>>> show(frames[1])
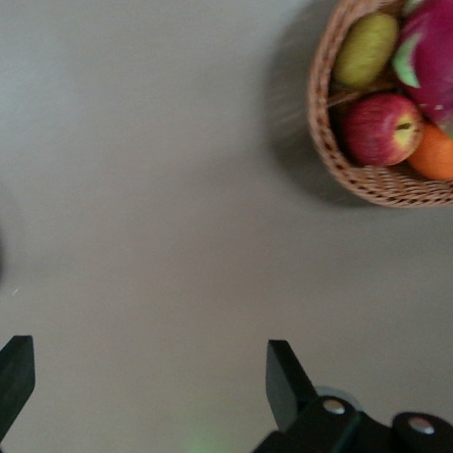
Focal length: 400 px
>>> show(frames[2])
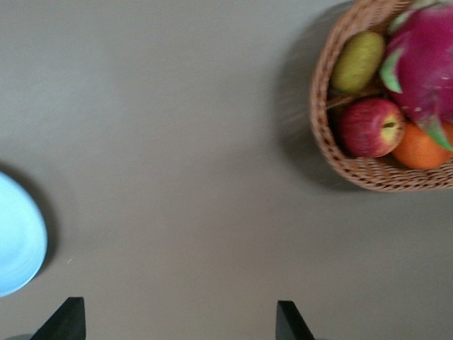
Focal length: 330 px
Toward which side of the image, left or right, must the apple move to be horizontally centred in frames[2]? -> left
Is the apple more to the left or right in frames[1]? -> right
